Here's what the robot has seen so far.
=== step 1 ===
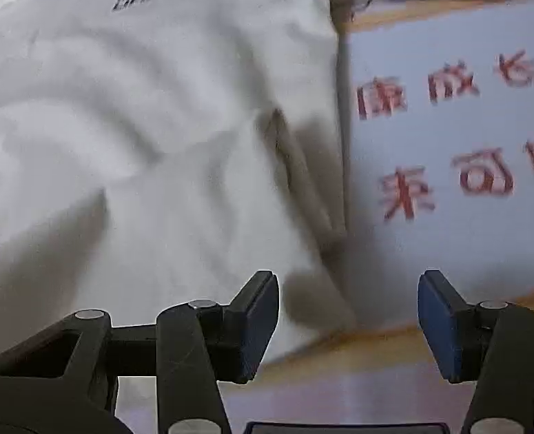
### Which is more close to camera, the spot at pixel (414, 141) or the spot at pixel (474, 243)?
spot at pixel (474, 243)

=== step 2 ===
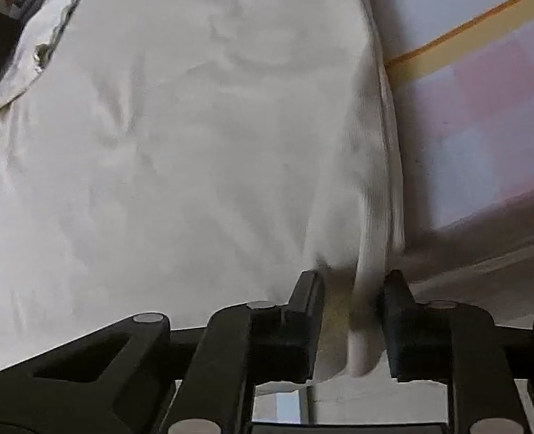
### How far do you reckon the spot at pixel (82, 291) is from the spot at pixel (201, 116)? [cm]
11.4

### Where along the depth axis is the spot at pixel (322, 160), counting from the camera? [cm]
18.8

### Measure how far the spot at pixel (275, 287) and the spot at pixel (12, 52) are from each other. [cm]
78.5

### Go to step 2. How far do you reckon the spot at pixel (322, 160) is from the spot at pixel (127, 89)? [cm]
19.8

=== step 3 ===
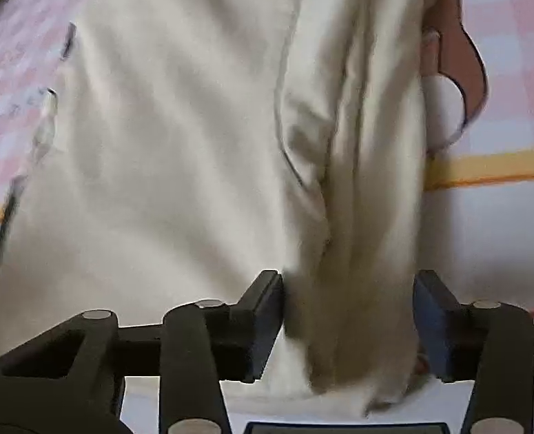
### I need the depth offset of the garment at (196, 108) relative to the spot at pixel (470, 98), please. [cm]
5.0

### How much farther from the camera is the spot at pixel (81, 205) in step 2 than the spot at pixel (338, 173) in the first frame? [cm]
7.3

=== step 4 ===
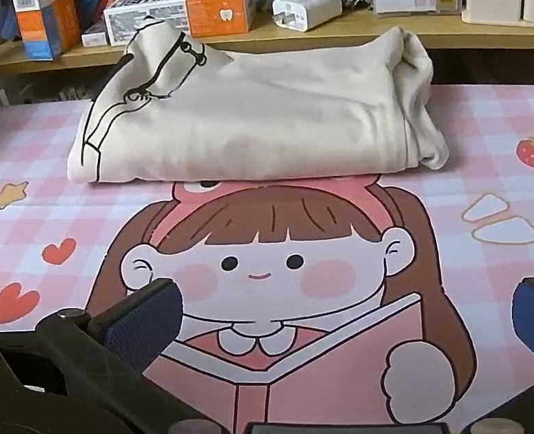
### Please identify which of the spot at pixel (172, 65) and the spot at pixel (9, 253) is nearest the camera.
spot at pixel (9, 253)

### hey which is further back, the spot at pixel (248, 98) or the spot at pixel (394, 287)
spot at pixel (248, 98)

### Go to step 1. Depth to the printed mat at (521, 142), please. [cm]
21.9

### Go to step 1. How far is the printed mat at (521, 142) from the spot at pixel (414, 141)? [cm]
5.2

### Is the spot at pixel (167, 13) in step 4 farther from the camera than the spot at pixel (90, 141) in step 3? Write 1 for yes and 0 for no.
1

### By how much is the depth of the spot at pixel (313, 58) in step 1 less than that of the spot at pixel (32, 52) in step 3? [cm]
16.2

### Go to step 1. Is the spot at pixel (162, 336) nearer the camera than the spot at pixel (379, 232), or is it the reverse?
spot at pixel (162, 336)

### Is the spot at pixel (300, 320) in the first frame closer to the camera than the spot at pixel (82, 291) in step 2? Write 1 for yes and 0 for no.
1

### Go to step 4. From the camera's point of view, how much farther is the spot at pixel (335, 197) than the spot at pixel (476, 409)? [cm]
12.5

